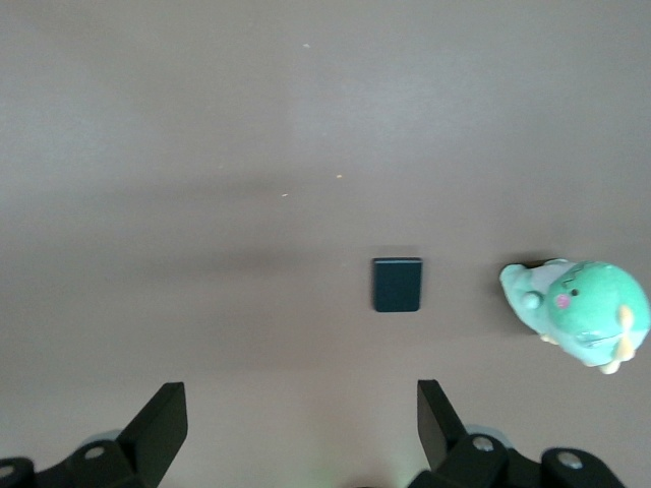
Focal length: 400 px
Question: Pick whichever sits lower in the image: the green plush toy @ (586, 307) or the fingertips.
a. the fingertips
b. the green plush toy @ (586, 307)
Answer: a

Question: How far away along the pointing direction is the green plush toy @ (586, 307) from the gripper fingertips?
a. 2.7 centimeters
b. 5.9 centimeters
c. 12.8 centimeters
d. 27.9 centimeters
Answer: d

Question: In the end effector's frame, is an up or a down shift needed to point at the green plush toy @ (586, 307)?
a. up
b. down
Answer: b

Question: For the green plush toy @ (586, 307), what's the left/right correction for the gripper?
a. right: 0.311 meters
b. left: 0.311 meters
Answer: a

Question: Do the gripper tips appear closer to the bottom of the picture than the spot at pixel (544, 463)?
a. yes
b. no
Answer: b

